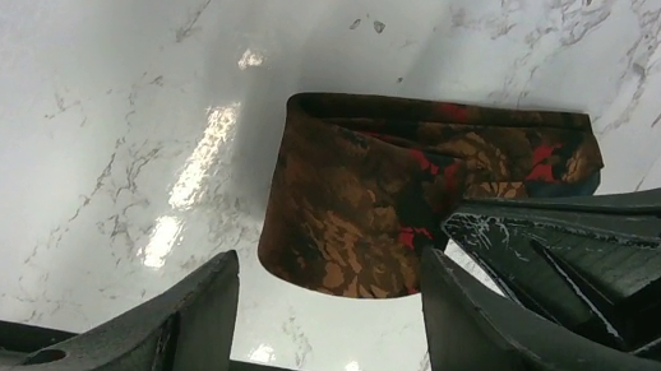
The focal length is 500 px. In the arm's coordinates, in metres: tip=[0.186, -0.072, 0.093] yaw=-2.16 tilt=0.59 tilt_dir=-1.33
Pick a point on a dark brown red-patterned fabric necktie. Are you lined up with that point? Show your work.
Dark brown red-patterned fabric necktie: at (373, 170)
Going straight down, the gripper lands at: (266, 186)
Error right in the picture ~ 0.033 m
Error up in the picture ~ 0.011 m
Picture right, in the arm's axes = (cos(yaw), sin(yaw)) = (cos(-2.16), sin(-2.16)) = (-0.556, -0.831)
Picture up, in the arm's axes = (-sin(yaw), cos(yaw)) = (0.831, -0.556)
Move = error right * picture right + error up * picture up = 0.033 * (-0.556, -0.831) + 0.011 * (0.831, -0.556) = (-0.009, -0.034) m
New position = tip + move = (0.186, -0.072) + (-0.009, -0.034) = (0.177, -0.106) m
Distance to move = sqrt((-0.009)**2 + (-0.034)**2) = 0.035 m
Lined up (within 0.02 m)? 0.035 >= 0.02, so no
